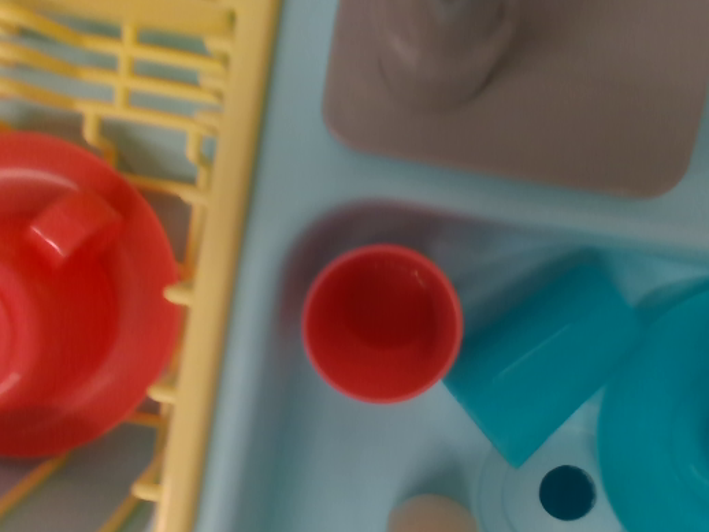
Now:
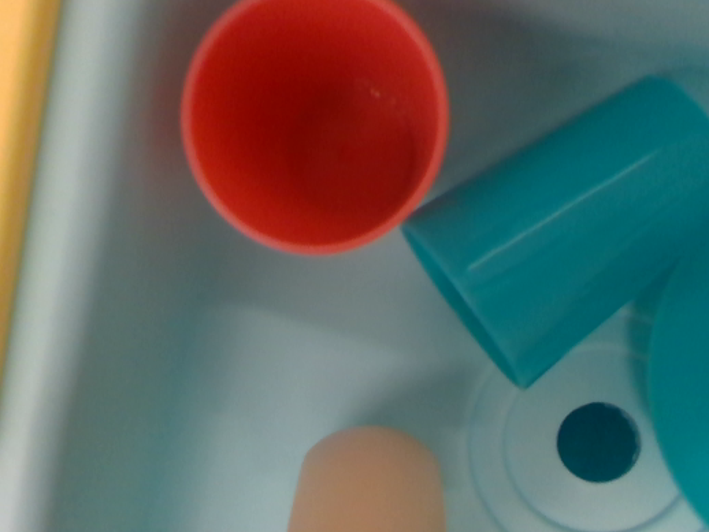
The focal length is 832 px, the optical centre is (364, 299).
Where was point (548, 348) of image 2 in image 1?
[529, 442]
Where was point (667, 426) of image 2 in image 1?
[611, 483]
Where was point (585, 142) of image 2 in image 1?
[546, 306]
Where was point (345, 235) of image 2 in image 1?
[399, 386]
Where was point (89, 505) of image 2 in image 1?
out of view
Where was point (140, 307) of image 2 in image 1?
[266, 431]
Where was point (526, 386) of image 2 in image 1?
[519, 465]
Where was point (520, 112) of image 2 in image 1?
[502, 276]
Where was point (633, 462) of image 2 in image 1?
[591, 506]
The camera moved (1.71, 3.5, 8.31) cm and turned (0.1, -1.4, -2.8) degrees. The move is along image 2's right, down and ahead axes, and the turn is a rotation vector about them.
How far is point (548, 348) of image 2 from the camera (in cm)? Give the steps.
In image 1: (529, 442)
Lens distortion: small
Without the rotation = (529, 442) rotated by (-0.1, 1.4, 2.8) degrees = (543, 453)
Shift in y = 453 - 348 = 105 px
Pixels from centre = 453 - 299 = 154 px
Depth = (focal length * move down - pixels from centre * move ahead) / shift = (832 * 3.5 - 154 * 8.31) / 105 = (2912 - 1279.74) / 105 = 1632.26 / 105 = 15.5 cm
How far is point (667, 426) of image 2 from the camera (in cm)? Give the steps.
In image 1: (611, 483)
Lens distortion: small
Without the rotation = (611, 483) rotated by (-0.1, 1.4, 2.8) degrees = (624, 498)
Shift in y = 498 - 426 = 72 px
Pixels from centre = 498 - 299 = 199 px
Depth = (focal length * move down - pixels from centre * move ahead) / shift = (832 * 3.5 - 199 * 8.31) / 72 = (2912 - 1653.69) / 72 = 1258.31 / 72 = 17.5 cm
